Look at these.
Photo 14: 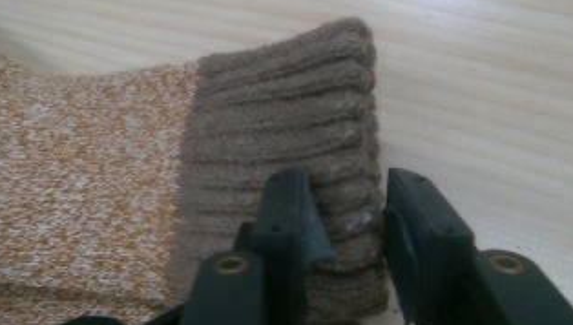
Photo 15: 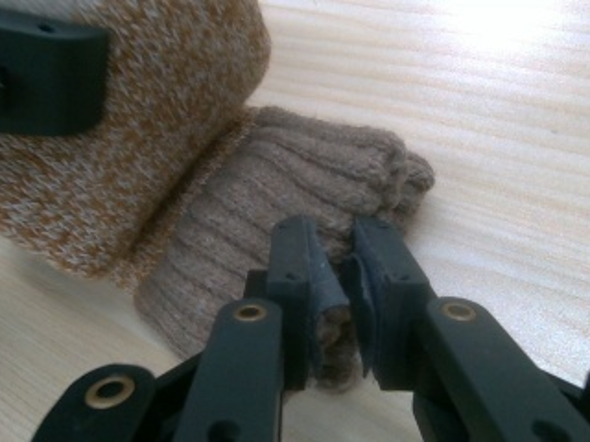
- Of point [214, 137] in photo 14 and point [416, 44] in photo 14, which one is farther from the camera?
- point [416, 44] in photo 14
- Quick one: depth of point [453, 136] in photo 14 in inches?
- roughly 6.0 in
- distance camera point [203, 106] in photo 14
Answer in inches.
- roughly 6.3 in
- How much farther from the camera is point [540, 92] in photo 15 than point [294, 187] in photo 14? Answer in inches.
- 2.6 in
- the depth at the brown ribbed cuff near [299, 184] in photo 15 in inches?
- roughly 4.3 in
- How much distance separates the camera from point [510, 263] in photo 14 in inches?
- roughly 2.6 in
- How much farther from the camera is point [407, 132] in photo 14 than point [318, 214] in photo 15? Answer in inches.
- 2.2 in
